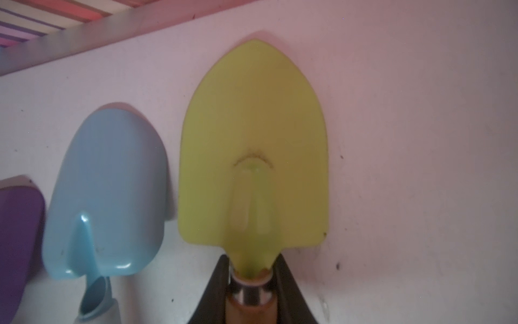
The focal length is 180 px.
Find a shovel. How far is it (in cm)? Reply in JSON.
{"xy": [103, 234], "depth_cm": 8.7}
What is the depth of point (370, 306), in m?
0.09
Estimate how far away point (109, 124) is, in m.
0.10
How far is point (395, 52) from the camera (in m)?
0.09
